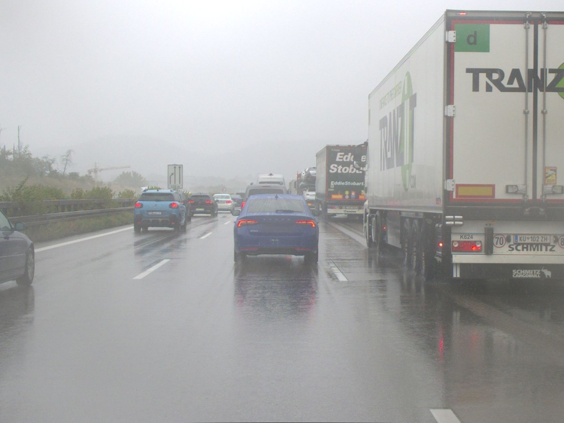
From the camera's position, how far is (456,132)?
55.5 ft

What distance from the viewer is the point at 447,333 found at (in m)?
16.9

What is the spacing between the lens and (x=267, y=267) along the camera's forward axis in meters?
24.1

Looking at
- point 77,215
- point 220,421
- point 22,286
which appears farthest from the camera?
point 77,215

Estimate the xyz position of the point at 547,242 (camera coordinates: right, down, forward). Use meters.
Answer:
(3.74, 0.44, 17.03)

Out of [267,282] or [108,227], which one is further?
[108,227]

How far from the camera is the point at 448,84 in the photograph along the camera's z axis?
665 inches

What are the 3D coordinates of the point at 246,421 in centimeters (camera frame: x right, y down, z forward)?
(-24, 139, 809)

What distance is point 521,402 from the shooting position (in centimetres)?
1687

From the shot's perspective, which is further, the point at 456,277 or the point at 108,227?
the point at 108,227

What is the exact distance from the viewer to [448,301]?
1699cm

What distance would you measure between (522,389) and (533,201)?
2626mm

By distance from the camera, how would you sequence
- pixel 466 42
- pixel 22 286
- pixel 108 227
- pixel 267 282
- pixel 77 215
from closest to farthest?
pixel 22 286 < pixel 466 42 < pixel 267 282 < pixel 77 215 < pixel 108 227

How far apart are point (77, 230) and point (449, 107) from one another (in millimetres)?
24936

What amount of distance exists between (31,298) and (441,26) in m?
6.86

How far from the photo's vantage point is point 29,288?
61.6ft

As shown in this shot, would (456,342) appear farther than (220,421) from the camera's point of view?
Yes

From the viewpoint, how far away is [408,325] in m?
16.9

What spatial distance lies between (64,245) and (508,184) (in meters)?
18.5

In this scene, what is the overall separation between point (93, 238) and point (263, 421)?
29.8 meters

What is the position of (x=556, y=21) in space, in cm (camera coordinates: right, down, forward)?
(383, -264, 1686)

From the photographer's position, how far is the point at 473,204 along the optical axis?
667 inches

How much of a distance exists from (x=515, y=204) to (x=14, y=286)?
22.8 ft
